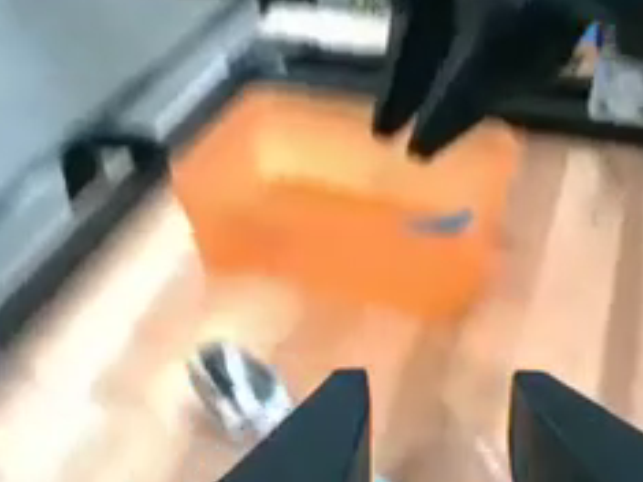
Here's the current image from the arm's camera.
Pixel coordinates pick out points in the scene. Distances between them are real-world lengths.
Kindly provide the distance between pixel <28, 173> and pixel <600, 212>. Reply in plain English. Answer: I'd say 76.9 inches.
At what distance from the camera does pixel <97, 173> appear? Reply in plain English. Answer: I'd say 24.9 inches.
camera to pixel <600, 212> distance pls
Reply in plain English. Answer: Depth: 23.1 inches.
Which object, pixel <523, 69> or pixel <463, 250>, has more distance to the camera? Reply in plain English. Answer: Pixel <463, 250> sits farther back.
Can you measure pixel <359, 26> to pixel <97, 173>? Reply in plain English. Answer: Around 12.1 inches.
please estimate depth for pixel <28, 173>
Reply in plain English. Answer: Roughly 90.4 inches from the viewpoint.
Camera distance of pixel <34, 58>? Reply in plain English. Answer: It's 111.5 inches away.
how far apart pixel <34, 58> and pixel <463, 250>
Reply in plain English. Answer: Close to 102.1 inches.
